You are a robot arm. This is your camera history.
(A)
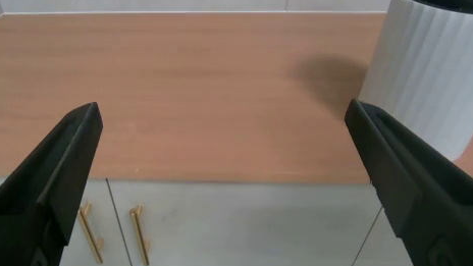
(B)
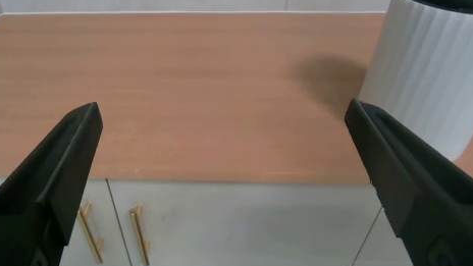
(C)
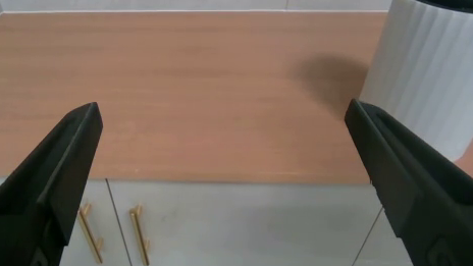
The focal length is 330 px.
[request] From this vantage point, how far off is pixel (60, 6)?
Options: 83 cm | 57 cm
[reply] 83 cm
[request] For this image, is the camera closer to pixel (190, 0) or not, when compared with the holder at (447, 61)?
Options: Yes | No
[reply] No
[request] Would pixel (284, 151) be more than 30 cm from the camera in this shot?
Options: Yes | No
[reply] Yes
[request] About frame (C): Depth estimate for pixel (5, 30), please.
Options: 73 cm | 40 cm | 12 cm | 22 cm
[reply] 73 cm
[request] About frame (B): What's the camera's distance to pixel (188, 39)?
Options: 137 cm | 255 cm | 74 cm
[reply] 74 cm
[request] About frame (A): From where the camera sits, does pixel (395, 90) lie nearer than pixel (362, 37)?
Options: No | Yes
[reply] Yes
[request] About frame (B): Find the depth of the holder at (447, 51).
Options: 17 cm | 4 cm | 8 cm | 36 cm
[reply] 36 cm
